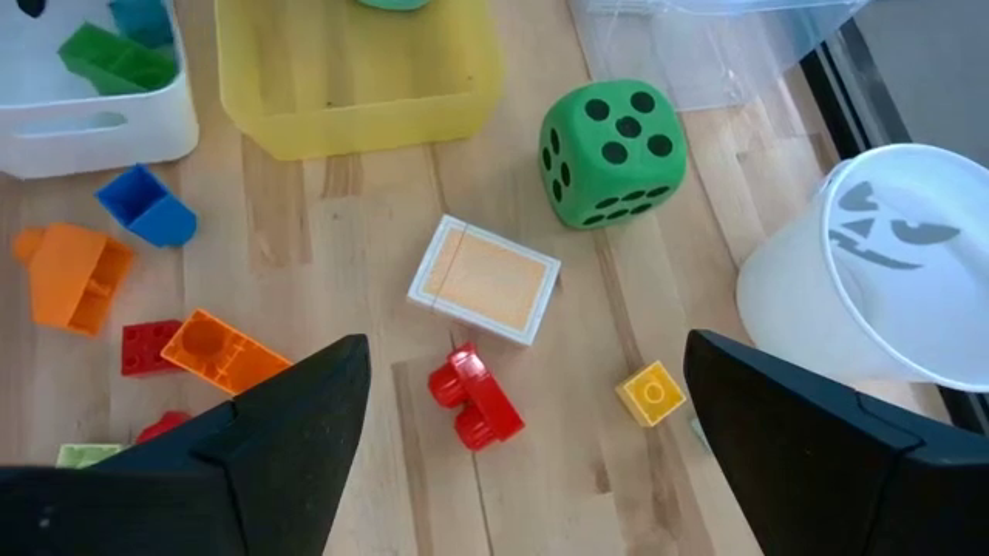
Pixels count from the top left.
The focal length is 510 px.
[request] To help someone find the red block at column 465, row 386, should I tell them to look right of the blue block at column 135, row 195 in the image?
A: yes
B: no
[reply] A
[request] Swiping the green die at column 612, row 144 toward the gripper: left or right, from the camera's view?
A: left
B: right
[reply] A
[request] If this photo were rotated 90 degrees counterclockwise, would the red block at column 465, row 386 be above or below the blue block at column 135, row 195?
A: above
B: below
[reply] A
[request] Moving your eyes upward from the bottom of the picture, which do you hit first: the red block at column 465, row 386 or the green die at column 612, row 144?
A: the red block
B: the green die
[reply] A
